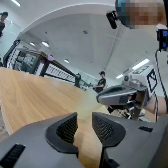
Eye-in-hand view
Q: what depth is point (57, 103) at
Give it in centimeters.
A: 23.2
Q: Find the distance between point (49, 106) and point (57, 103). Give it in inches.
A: 2.0
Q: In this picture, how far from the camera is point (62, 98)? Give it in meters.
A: 0.314
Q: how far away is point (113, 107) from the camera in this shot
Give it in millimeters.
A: 153
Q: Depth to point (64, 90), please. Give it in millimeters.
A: 500
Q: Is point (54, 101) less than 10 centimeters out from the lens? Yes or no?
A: No
